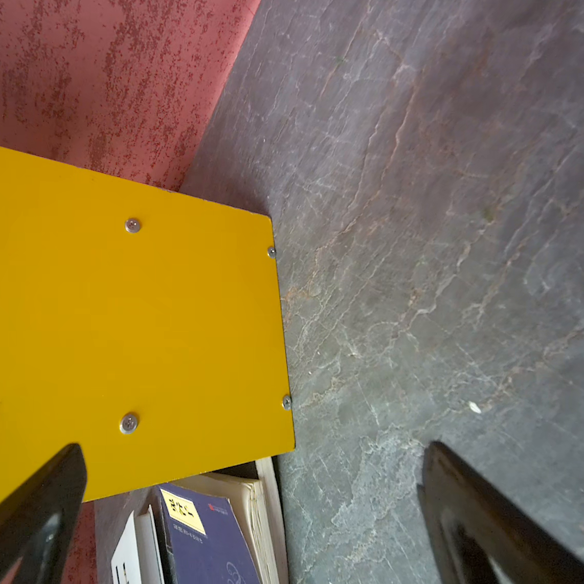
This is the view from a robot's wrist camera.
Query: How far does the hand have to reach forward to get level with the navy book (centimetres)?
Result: 11.2 cm
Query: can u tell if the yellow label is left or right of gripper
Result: Left
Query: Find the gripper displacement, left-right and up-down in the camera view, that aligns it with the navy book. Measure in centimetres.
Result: Left 3.5 cm and down 27.7 cm
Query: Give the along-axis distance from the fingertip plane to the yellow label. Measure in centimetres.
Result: 15.2 cm
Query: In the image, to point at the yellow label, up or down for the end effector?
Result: Down
